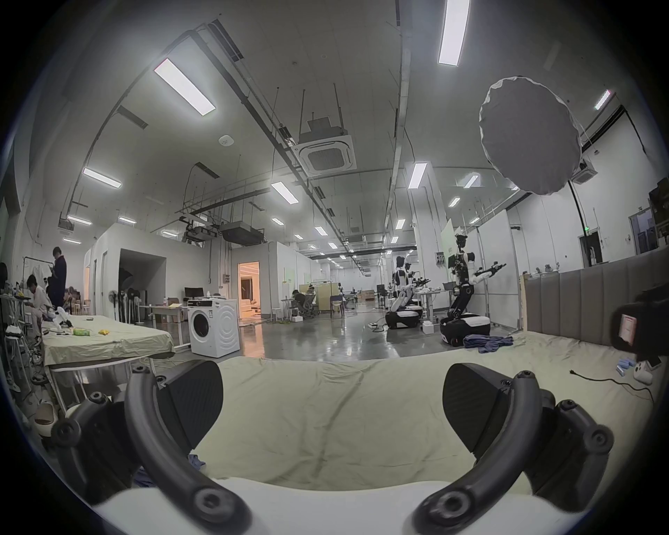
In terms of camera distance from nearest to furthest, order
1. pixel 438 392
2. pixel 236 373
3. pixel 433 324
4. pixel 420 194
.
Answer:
pixel 438 392
pixel 236 373
pixel 433 324
pixel 420 194

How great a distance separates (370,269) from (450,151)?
5634 mm

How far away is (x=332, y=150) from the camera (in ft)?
10.238

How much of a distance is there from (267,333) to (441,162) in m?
8.116

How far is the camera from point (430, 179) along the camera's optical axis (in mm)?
6270

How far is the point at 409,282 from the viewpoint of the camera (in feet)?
14.512

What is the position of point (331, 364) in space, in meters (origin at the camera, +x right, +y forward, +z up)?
(-0.017, 1.007, -0.531)

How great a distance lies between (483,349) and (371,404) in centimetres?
72.7

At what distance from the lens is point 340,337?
3874 mm

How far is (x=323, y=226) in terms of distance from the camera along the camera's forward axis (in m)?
8.922

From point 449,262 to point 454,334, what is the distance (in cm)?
111.5

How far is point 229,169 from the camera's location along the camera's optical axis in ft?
18.894

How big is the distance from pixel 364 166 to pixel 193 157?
5.913m

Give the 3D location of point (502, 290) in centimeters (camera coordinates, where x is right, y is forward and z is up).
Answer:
(270.2, 242.3, -35.8)

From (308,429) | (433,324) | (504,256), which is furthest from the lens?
(433,324)

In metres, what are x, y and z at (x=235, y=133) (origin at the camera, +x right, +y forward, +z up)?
(-2.751, 4.230, 3.759)

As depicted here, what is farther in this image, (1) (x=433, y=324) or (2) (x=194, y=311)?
(1) (x=433, y=324)

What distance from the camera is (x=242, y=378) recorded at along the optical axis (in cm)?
79.0

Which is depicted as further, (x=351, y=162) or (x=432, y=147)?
(x=432, y=147)

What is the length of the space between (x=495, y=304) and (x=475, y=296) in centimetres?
75.8

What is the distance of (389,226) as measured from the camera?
8.616 metres

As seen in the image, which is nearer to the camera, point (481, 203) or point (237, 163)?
point (237, 163)

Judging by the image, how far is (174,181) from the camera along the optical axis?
5449 millimetres
